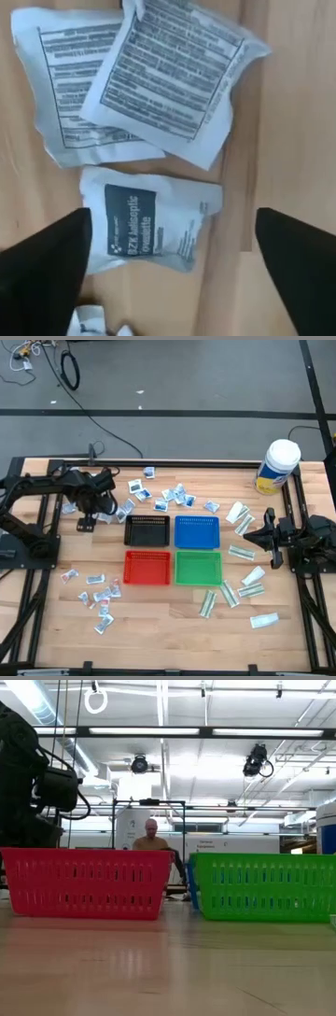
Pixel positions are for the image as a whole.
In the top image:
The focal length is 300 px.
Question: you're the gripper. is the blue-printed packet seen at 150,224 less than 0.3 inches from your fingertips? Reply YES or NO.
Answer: NO

